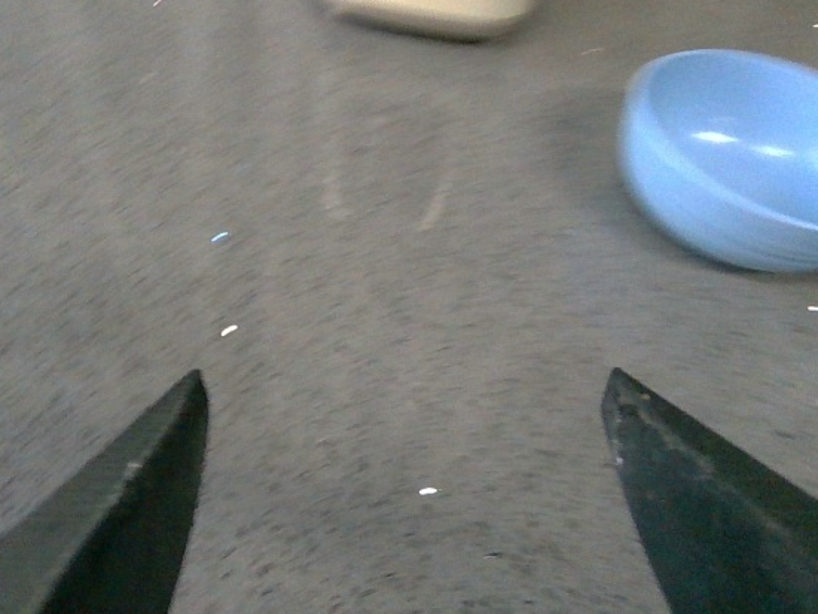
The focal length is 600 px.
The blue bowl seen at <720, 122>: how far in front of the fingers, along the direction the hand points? 0.246 m
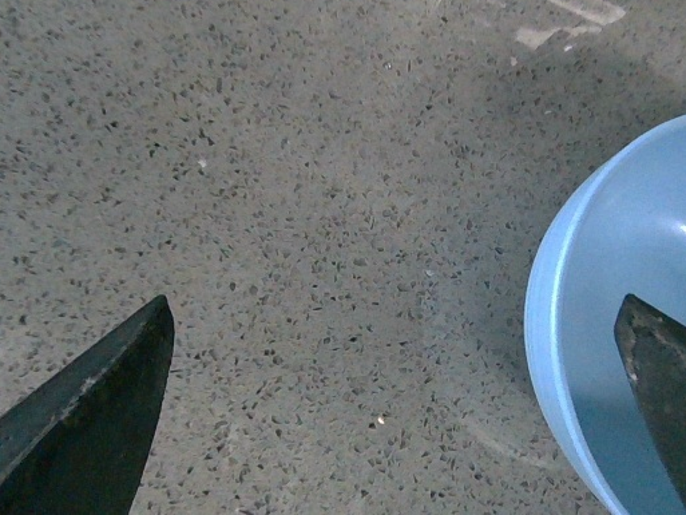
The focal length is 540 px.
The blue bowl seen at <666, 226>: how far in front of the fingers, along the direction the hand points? 0.090 m
